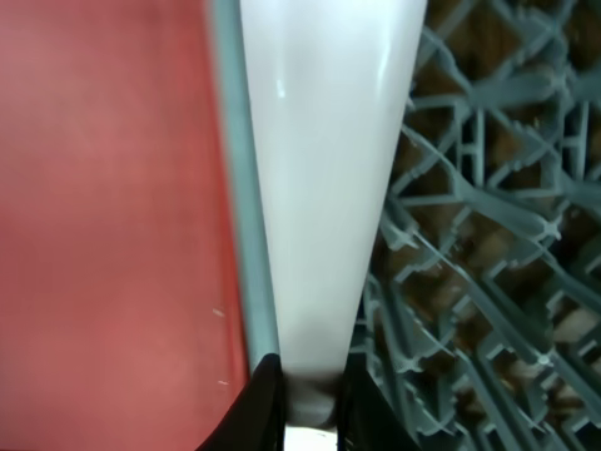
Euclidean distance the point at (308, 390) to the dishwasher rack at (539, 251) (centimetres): 19
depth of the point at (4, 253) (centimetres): 27
